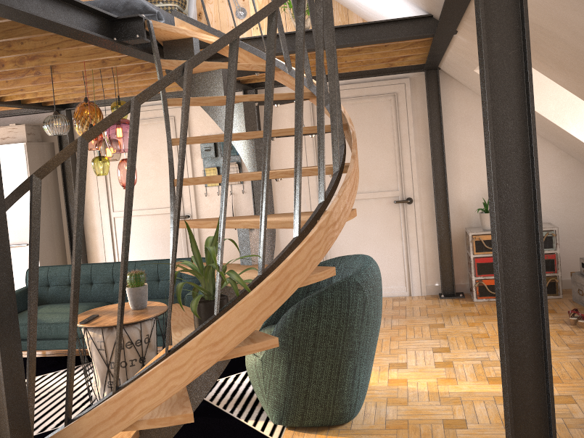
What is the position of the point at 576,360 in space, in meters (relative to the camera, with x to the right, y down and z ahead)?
(2.02, 1.00, 4.66)

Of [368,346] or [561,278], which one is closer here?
[368,346]

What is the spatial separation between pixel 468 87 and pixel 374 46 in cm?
184

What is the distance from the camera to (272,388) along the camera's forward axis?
385cm

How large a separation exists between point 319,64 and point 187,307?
4.76 feet

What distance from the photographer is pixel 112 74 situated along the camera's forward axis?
5.03 m

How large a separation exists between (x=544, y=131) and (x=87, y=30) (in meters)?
4.43

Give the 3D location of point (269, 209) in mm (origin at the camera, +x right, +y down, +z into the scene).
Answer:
(-121, -53, 3450)

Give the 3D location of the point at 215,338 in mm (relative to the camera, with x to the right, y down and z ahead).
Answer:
(-306, 478, 2605)

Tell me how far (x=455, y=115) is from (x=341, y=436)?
12.9ft

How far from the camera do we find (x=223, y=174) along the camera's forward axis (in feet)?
8.76

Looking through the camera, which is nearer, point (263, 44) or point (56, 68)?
point (263, 44)

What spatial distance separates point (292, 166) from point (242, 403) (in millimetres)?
3190

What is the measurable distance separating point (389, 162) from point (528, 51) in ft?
16.0

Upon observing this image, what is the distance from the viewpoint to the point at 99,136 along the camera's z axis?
176 inches

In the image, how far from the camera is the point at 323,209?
3027 mm

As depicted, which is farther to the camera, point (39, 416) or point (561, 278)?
point (561, 278)

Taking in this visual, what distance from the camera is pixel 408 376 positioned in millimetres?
4622

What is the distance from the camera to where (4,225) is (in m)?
2.43

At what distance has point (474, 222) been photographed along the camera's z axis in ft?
22.1

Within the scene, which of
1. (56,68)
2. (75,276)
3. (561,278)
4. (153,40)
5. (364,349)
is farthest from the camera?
(561,278)

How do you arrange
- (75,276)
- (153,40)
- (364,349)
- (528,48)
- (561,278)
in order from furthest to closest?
(561,278) > (364,349) > (153,40) > (75,276) > (528,48)

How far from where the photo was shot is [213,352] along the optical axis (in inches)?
103
